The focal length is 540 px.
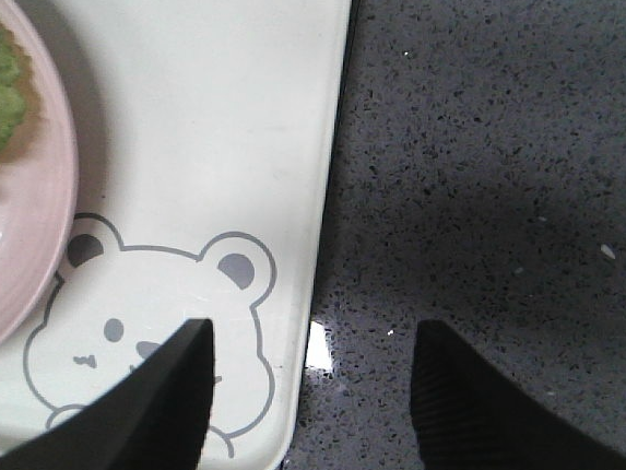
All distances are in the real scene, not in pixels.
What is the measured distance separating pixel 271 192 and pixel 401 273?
66mm

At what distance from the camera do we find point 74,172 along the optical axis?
0.23 metres

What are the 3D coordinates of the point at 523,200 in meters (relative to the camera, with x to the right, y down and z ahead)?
(0.087, -0.014, 0.224)

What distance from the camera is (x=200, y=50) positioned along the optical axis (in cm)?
23.4

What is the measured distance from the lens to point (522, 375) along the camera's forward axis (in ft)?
0.74

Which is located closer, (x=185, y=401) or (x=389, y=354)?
(x=185, y=401)

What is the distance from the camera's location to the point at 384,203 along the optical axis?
23.1cm

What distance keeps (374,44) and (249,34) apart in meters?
0.05

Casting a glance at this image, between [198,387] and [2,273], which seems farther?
[2,273]

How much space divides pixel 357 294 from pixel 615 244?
106mm

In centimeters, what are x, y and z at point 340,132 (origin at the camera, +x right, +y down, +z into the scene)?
(1.2, -4.4, 23.2)

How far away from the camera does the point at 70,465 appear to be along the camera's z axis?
0.07 m

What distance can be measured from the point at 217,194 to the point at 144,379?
0.15m

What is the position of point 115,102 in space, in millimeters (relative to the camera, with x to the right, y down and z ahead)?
(-87, -59, 239)

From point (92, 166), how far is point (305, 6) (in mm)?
116

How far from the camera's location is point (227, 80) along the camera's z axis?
0.765 ft

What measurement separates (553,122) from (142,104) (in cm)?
17.5

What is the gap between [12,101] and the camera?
0.745 feet

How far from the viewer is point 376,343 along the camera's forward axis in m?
0.23

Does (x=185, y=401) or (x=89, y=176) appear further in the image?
(x=89, y=176)

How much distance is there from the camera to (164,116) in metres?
0.24
